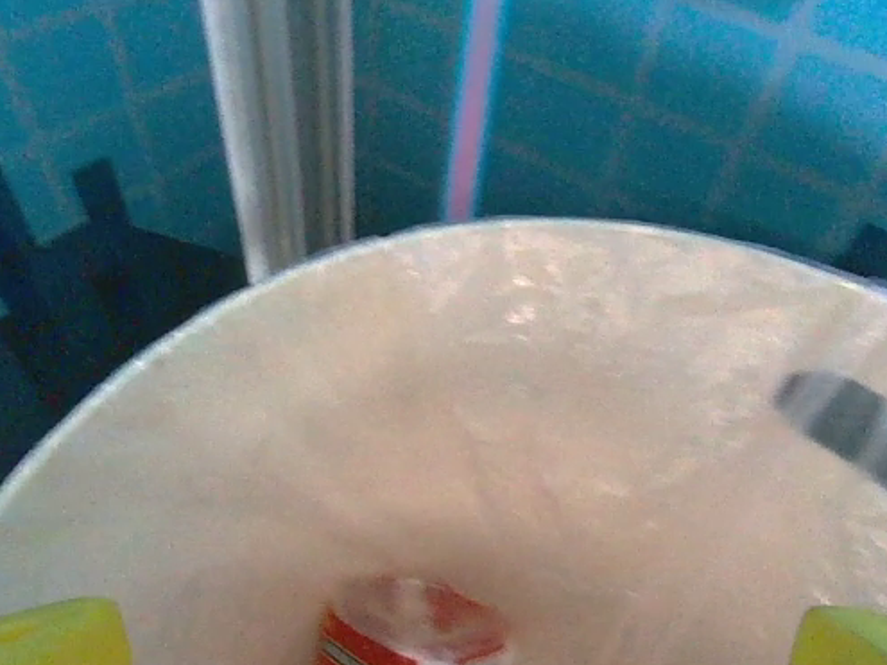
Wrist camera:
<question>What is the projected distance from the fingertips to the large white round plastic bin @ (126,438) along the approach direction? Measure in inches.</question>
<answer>2 inches</answer>
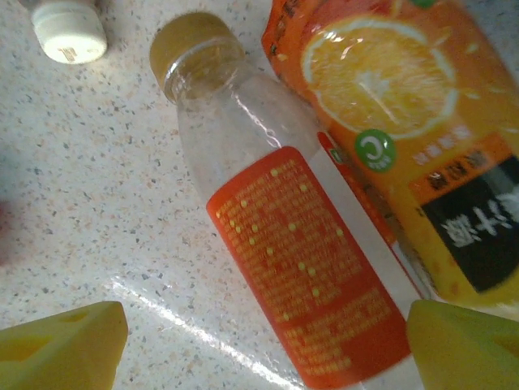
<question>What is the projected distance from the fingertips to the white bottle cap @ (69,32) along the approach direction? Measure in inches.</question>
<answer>4 inches</answer>
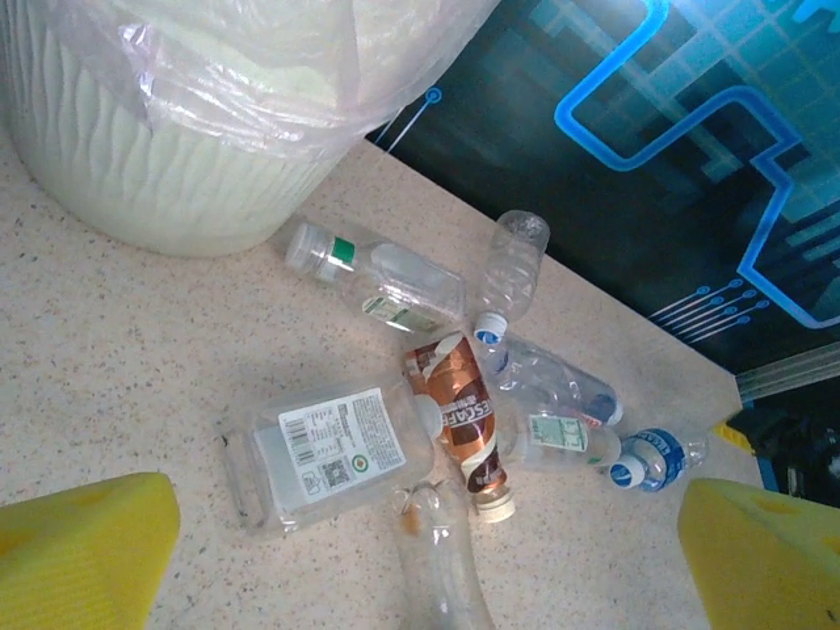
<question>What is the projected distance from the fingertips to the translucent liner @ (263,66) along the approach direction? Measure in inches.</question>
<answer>8 inches</answer>
